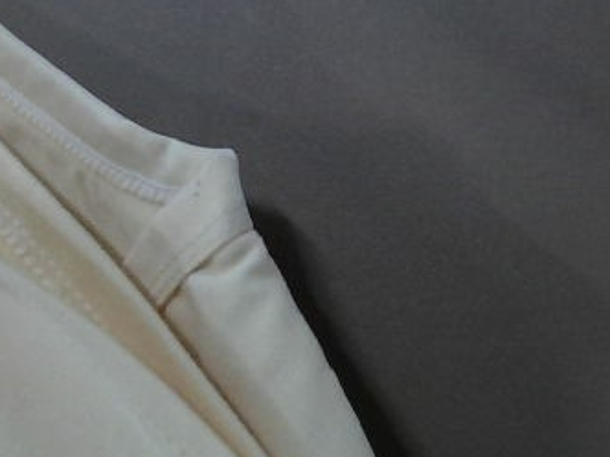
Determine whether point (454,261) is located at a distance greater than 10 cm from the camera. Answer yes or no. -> yes
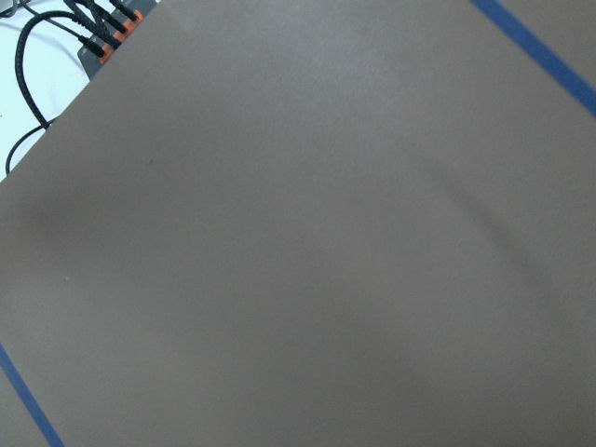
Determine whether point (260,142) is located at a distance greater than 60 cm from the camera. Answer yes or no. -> no
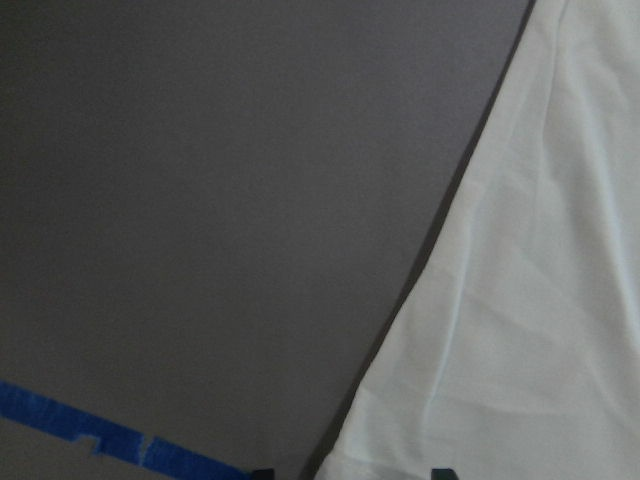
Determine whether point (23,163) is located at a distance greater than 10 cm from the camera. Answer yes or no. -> yes
